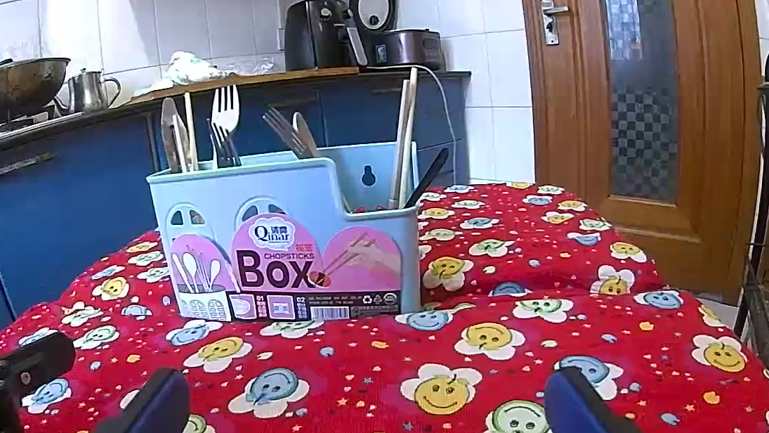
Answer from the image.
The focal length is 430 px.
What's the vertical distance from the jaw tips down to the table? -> I'd estimate 0.058 m.
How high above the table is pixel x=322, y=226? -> Its height is 0.060 m.
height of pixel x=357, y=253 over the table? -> Its height is 0.041 m.
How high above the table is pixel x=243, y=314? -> Its height is 0.000 m.
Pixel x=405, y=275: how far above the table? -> Its height is 0.022 m.
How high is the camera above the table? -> The camera is at 0.136 m.
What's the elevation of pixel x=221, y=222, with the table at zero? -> It's 0.069 m up.
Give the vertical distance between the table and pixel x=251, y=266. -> It's 0.038 m up.
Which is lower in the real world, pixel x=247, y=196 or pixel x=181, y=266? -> Pixel x=181, y=266 is lower.
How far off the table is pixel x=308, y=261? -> It's 0.038 m up.
